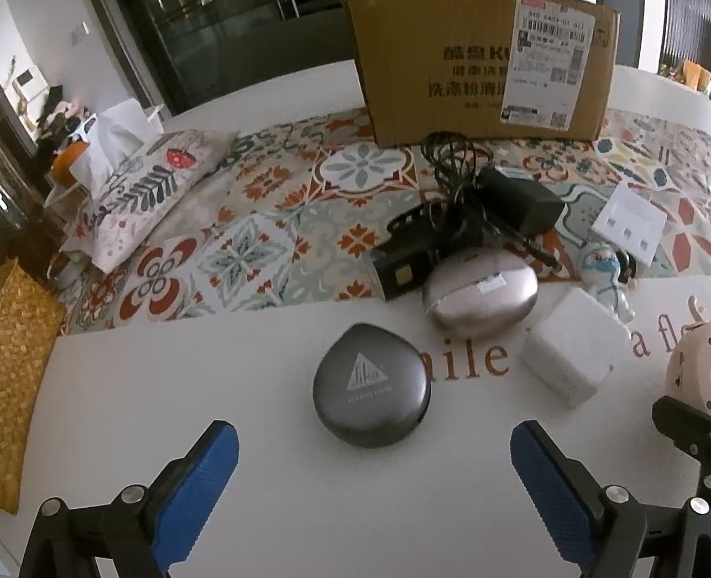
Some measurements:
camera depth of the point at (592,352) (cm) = 12.5
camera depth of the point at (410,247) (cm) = 18.4
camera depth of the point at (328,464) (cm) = 15.1
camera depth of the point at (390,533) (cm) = 12.5
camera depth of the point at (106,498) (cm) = 15.7
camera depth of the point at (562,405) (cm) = 14.0
